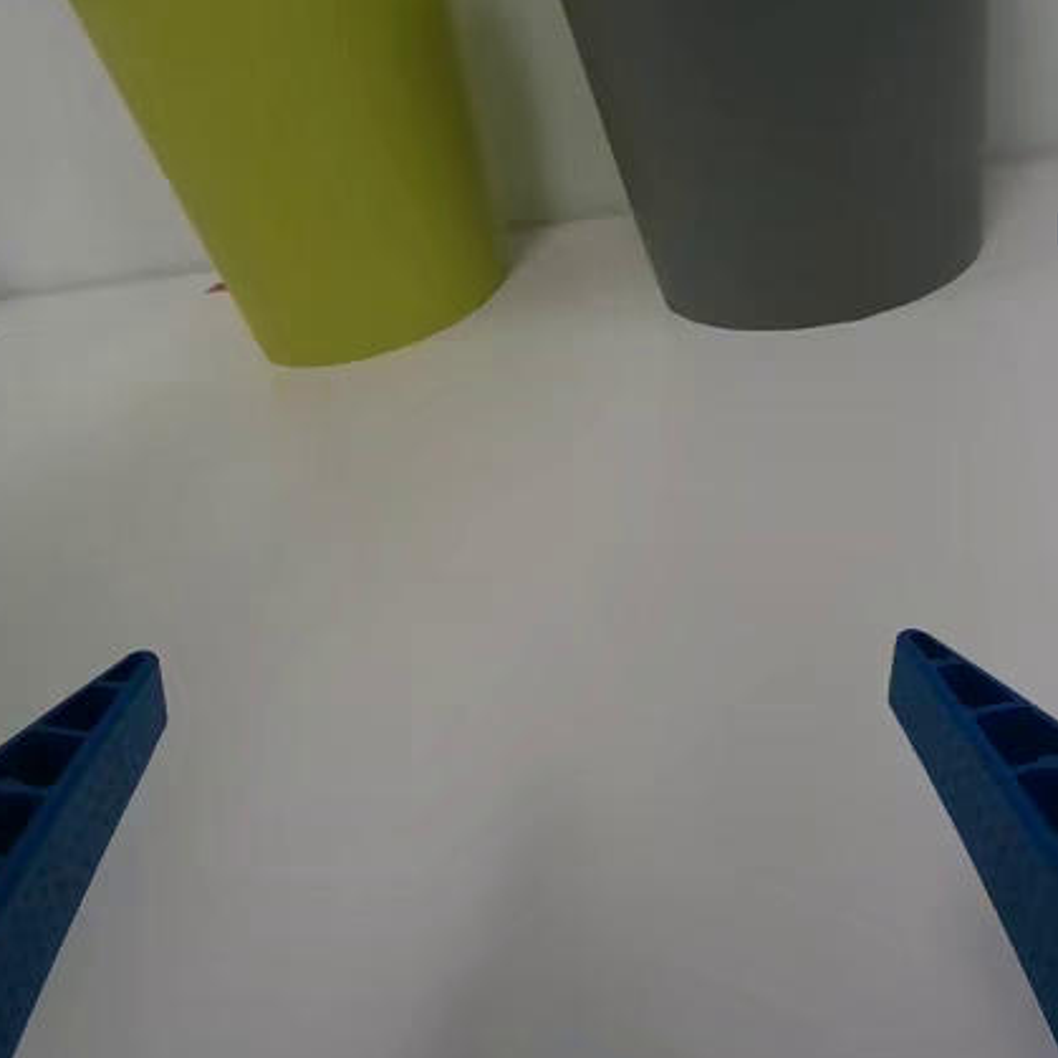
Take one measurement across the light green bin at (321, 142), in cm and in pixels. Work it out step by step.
True size ≈ 16.8 cm
Edge pixels: (166, 175), (466, 86)
Size in the image = √((466 - 166)² + (175 - 86)²) = 313 px
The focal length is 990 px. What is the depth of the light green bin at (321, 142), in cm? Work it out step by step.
Depth = focal length · true size / size in the image = 990 · 16.8 / 313 = 53.1 cm
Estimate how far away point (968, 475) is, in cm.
32.1
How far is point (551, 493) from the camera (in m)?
0.38
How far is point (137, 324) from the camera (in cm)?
73.2
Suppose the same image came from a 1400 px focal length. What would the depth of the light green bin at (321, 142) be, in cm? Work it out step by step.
Depth = focal length · true size / size in the image = 1400 · 16.8 / 313 = 75.1 cm
